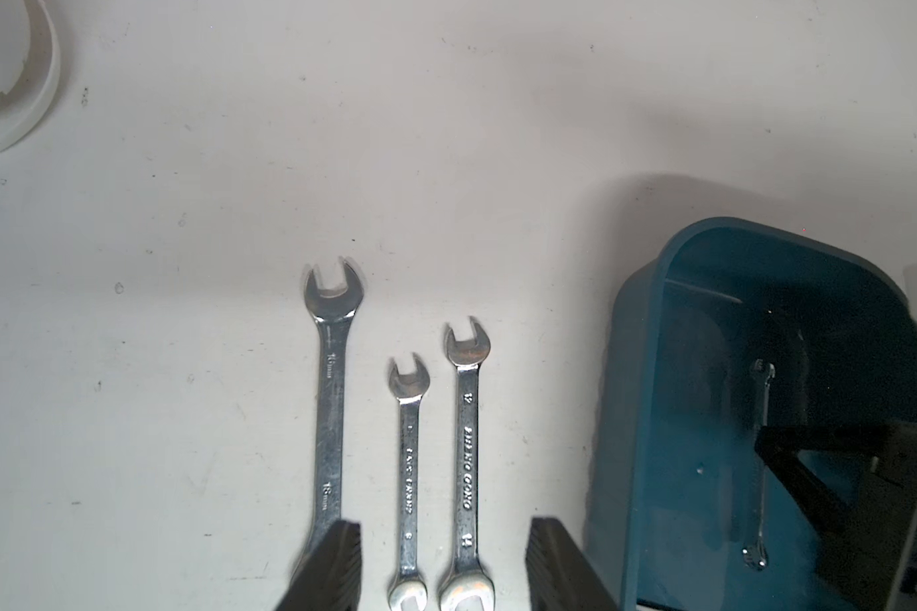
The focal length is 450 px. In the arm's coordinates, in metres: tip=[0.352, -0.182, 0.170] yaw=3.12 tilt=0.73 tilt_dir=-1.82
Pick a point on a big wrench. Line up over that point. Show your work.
Big wrench: at (333, 310)
Where the gripper would land: (394, 454)
Offset right in the picture ≈ -0.037 m
Offset up in the picture ≈ 0.075 m
Picture right, in the arm's axes = (cos(yaw), sin(yaw)) = (cos(3.12), sin(3.12)) = (-1.000, 0.022)
Picture up, in the arm's axes = (-sin(yaw), cos(yaw)) = (-0.022, -1.000)
Move = offset right · picture right + offset up · picture up = -0.037 · (-1.000, 0.022) + 0.075 · (-0.022, -1.000) = (0.035, -0.076) m
New position = tip + move = (0.352, -0.182) + (0.035, -0.076) = (0.387, -0.258) m
Length of the move = √(0.035² + (-0.076)²) = 0.084 m
Lined up already (within 0.02 m)? 0.084 ≥ 0.02, so no
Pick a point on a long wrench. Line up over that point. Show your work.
Long wrench: at (762, 370)
Where the gripper would land: (394, 454)
Offset right in the picture ≈ 0.238 m
Offset up in the picture ≈ 0.044 m
Picture right, in the arm's axes = (cos(yaw), sin(yaw)) = (cos(3.12), sin(3.12)) = (-1.000, 0.022)
Picture up, in the arm's axes = (-sin(yaw), cos(yaw)) = (-0.022, -1.000)
Move = offset right · picture right + offset up · picture up = 0.238 · (-1.000, 0.022) + 0.044 · (-0.022, -1.000) = (-0.239, -0.039) m
New position = tip + move = (0.352, -0.182) + (-0.239, -0.039) = (0.113, -0.221) m
Length of the move = √((-0.239)² + (-0.039)²) = 0.242 m
Lined up already (within 0.02 m)? 0.242 ≥ 0.02, so no
